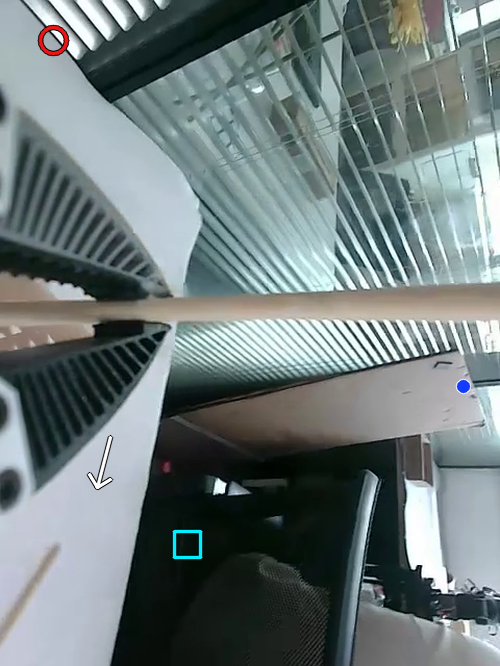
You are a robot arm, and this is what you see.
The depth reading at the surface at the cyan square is 66.9 centimeters.
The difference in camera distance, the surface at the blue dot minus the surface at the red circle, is 69.4 centimeters.
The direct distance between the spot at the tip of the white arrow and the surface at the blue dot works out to 97.3 centimeters.
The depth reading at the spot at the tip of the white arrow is 39.5 centimeters.
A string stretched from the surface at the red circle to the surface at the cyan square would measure 62.5 centimeters.
